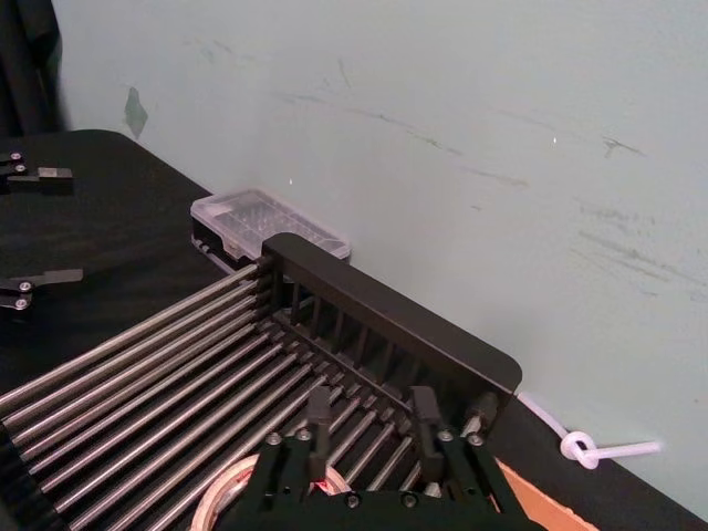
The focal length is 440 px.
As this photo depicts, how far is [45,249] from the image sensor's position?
1.442 feet

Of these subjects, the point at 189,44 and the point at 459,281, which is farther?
the point at 189,44

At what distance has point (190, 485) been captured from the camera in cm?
26.7

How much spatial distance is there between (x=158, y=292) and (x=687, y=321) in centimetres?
42.0

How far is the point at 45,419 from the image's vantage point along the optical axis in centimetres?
25.1

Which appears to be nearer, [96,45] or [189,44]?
[189,44]

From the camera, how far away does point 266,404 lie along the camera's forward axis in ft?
1.025

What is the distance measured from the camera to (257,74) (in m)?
0.453

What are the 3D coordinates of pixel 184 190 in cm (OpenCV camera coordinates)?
(-23.2, -11.0, 58.5)

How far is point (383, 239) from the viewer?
1.364 feet

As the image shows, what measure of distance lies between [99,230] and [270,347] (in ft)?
0.887

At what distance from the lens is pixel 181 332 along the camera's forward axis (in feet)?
1.011

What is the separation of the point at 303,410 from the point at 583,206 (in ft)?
0.788

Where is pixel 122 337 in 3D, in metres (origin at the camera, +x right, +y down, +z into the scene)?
(-0.141, 0.040, 0.261)

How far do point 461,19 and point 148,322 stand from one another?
28.9 centimetres

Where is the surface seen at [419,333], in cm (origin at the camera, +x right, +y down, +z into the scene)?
(4.2, 4.1, 28.9)

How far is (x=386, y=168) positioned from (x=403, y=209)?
0.039 meters

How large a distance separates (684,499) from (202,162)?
1.990 ft

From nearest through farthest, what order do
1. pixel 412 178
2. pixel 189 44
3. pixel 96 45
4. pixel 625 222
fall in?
1. pixel 625 222
2. pixel 412 178
3. pixel 189 44
4. pixel 96 45

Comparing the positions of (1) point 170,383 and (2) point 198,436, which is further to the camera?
(1) point 170,383

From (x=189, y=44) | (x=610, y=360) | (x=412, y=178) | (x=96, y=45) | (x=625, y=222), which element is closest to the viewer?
(x=625, y=222)

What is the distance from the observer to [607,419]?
32.7 centimetres

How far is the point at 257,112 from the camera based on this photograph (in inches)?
18.70
